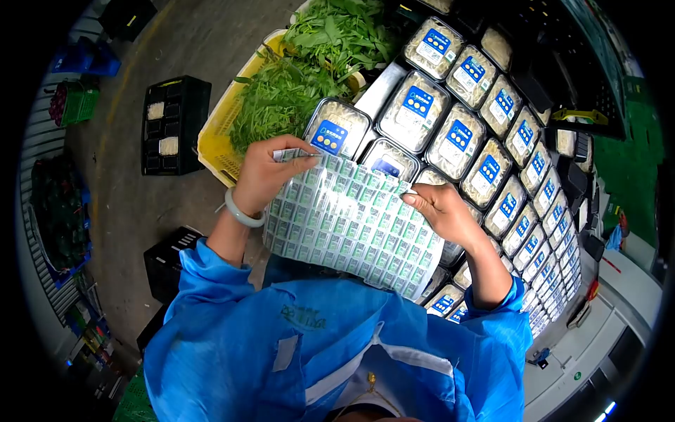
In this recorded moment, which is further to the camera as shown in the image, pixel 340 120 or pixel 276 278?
pixel 276 278

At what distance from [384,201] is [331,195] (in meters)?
0.075

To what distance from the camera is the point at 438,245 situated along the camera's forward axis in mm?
292

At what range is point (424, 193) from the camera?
0.277m

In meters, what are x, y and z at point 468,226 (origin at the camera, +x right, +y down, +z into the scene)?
(0.170, 0.019, 0.256)

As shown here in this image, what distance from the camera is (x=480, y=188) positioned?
47.6 cm

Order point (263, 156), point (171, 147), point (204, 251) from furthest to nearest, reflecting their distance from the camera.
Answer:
1. point (171, 147)
2. point (204, 251)
3. point (263, 156)

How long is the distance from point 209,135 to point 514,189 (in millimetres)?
1049

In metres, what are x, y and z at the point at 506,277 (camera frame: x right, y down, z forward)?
(0.278, 0.110, 0.275)

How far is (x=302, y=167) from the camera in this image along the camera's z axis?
10.74 inches

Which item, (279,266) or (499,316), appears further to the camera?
(279,266)

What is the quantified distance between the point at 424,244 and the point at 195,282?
0.345m

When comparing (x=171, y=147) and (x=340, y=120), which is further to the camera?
(x=171, y=147)

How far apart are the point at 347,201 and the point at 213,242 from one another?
0.678 ft

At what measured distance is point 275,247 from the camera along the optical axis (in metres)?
0.308

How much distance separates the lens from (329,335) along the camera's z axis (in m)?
0.219

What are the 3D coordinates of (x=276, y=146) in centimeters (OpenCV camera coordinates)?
(-8.1, -8.3, 25.2)

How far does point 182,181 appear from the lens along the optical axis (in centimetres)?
110.4

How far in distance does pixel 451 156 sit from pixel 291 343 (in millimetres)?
482

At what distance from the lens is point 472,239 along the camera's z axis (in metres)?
0.260

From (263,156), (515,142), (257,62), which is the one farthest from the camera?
(257,62)

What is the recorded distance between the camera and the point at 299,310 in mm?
246

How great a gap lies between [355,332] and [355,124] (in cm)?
38.5
